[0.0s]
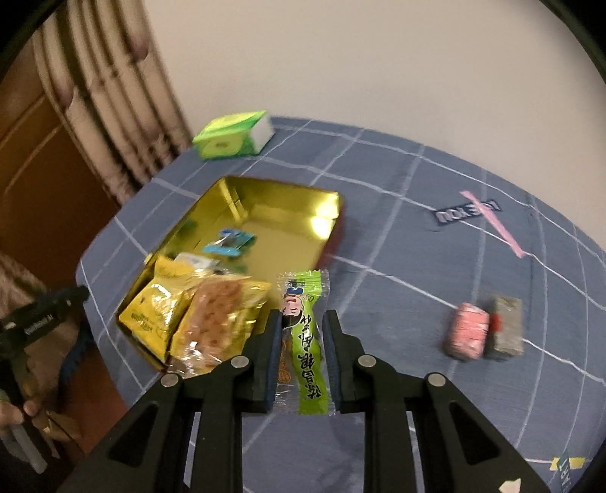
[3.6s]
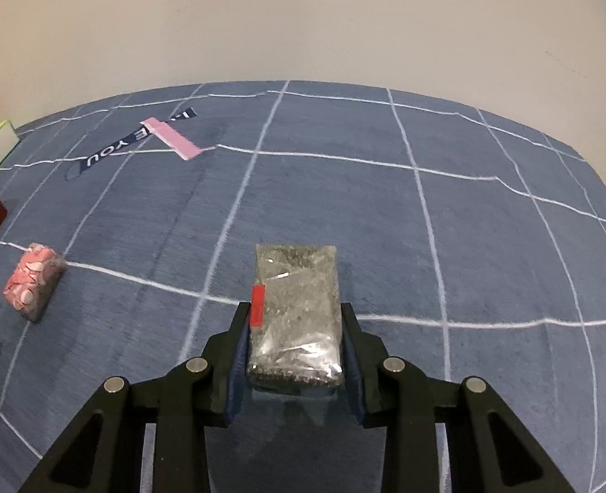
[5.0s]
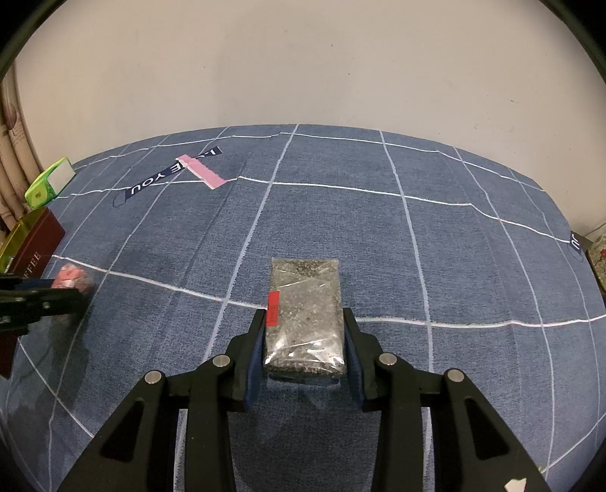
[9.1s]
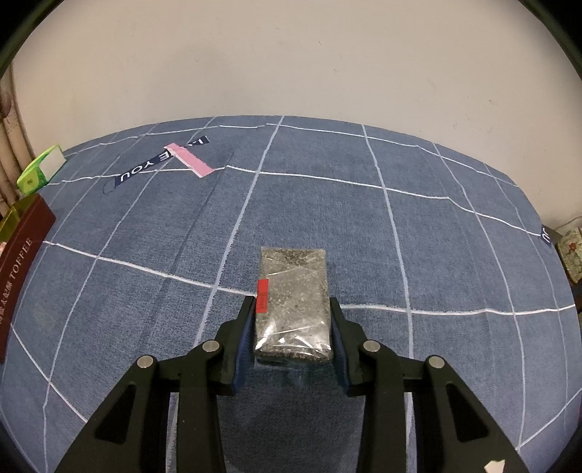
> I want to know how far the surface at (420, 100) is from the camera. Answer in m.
Around 0.251 meters
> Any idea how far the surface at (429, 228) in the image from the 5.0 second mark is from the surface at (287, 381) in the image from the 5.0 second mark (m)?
Around 0.159 meters
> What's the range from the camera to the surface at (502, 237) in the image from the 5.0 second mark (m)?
Around 0.167 meters
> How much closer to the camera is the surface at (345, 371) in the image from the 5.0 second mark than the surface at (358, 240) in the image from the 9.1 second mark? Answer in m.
0.074 meters
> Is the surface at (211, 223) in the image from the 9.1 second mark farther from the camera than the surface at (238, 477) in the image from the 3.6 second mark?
Yes
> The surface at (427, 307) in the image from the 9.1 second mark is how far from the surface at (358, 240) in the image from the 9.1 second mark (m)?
Around 0.071 meters
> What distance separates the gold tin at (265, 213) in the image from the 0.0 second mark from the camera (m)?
Around 0.306 meters
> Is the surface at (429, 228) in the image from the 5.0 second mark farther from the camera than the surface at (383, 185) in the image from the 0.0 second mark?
No
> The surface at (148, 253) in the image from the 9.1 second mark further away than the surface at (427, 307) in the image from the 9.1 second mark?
Yes
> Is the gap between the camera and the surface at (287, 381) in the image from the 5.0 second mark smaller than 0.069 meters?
No
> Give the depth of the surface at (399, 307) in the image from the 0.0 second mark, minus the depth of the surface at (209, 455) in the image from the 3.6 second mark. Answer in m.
0.120 meters
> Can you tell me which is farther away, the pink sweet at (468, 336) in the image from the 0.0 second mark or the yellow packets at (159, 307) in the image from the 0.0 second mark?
The yellow packets
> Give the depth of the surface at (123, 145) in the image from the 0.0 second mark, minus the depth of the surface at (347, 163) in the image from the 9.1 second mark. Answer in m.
0.352 meters
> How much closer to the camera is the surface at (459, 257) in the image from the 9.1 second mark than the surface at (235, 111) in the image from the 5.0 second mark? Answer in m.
0.165 meters
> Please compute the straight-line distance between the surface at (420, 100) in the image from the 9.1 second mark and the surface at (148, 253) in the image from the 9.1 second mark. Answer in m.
Around 0.406 meters
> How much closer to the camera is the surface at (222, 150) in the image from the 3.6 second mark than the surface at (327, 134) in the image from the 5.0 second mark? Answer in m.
0.075 meters
